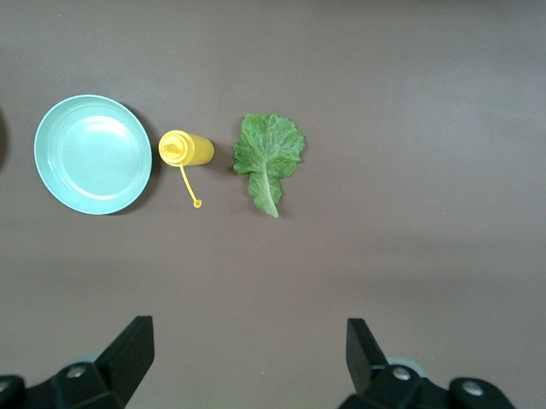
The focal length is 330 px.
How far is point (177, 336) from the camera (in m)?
0.625
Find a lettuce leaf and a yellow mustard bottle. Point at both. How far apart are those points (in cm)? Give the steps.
Lettuce leaf: at (268, 158), depth ≈ 54.7 cm
Yellow mustard bottle: at (185, 147), depth ≈ 42.2 cm
Offset in the image plane ≈ 10.3 cm
Depth offset = 54.7 - 42.2 = 12.5 cm
Distance = √(offset in the image plane² + depth offset²) = √(10.3² + 12.5²) = 16.2 cm
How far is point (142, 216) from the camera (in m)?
0.590
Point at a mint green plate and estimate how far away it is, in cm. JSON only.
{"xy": [92, 152], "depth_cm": 56.8}
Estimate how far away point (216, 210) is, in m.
0.585
